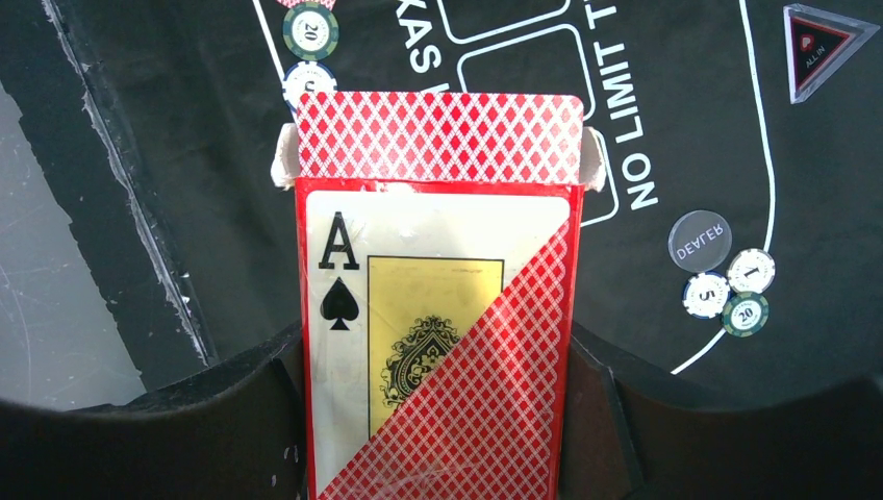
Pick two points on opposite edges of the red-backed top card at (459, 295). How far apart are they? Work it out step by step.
True span ≈ 6.2 cm
Opposite edges: (302, 295), (572, 295)
Apparent span = 572 − 302 = 270 px
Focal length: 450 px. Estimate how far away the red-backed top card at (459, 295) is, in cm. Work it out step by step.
Distance = focal length × true span / apparent span = 450 × 6.2 / 270 = 10.3 cm
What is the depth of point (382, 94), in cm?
9.9
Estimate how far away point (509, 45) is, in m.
0.332
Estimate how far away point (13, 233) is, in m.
0.340
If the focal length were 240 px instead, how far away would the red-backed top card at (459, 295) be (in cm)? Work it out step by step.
Distance = focal length × true span / apparent span = 240 × 6.2 / 270 = 5.5 cm
